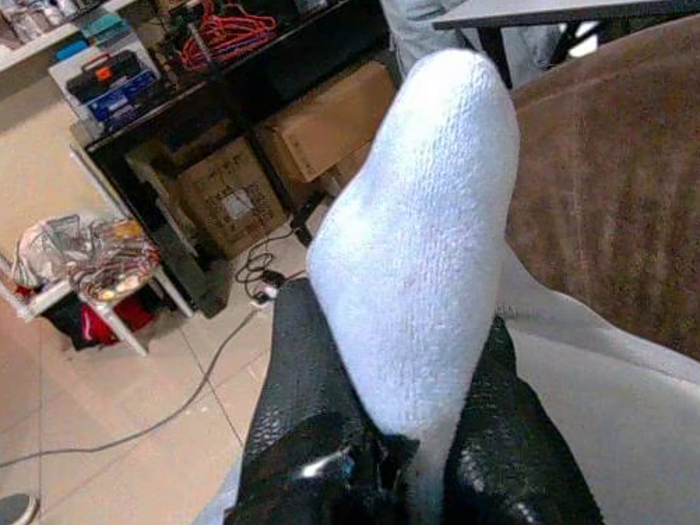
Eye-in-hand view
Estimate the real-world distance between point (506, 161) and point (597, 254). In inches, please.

22.8 inches

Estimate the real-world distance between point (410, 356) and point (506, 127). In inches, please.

1.1 inches

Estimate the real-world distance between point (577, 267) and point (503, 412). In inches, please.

23.5 inches

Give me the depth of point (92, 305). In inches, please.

70.4 inches

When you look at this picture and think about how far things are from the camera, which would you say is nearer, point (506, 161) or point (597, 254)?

point (506, 161)

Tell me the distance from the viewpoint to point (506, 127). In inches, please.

2.6 inches

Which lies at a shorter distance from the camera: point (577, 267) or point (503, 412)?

point (503, 412)

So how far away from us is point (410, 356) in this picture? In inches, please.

2.4 inches

